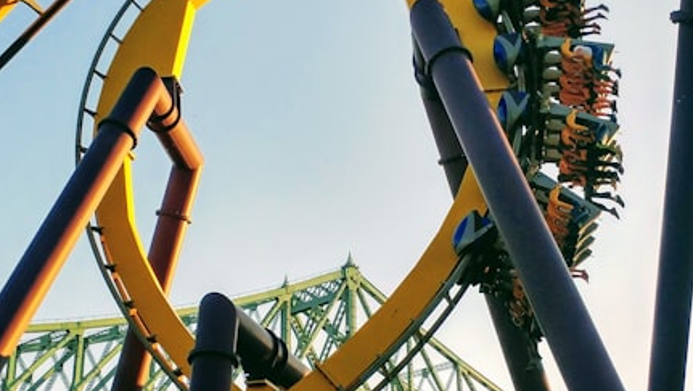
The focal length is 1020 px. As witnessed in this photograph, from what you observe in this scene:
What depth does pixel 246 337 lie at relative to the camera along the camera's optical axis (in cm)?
978

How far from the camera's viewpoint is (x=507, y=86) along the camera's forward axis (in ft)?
30.6

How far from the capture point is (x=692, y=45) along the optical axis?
5604mm

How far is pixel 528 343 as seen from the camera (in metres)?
10.4

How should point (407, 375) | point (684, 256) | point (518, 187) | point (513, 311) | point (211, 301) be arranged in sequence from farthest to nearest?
point (407, 375) → point (513, 311) → point (211, 301) → point (518, 187) → point (684, 256)

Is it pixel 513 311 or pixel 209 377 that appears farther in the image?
pixel 513 311

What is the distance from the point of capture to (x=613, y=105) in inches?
418

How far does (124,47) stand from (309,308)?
49529mm

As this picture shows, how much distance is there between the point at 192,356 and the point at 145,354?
353 cm

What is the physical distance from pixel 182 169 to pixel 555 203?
4704 millimetres

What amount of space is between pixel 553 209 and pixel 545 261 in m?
3.60

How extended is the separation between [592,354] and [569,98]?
5.12 m

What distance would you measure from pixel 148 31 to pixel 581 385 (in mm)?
7573

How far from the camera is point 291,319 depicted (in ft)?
199

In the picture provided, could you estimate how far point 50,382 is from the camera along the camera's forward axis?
5997 centimetres

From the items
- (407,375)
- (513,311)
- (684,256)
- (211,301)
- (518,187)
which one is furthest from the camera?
(407,375)

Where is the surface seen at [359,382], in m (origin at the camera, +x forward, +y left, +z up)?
(9.03, -0.11, -1.67)

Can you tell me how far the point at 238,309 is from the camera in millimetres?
9068

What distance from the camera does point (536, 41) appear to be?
33.0ft

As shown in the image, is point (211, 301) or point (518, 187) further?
point (211, 301)

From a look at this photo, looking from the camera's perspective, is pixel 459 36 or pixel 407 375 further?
pixel 407 375

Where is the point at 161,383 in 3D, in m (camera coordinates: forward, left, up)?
(59.60, 10.96, -11.16)

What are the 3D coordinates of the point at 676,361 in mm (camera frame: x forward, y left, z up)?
(5219, -1679, -847)
